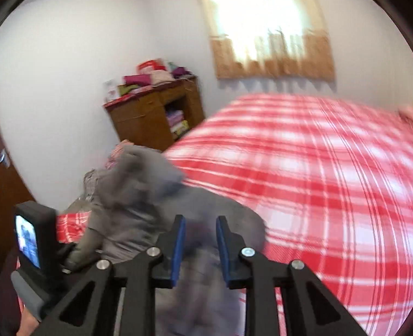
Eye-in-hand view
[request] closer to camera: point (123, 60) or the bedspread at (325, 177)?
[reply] the bedspread at (325, 177)
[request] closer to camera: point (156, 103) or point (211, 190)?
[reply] point (211, 190)
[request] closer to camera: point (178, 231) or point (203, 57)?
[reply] point (178, 231)
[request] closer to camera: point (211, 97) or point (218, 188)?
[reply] point (218, 188)
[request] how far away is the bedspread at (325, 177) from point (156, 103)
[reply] 63.5in
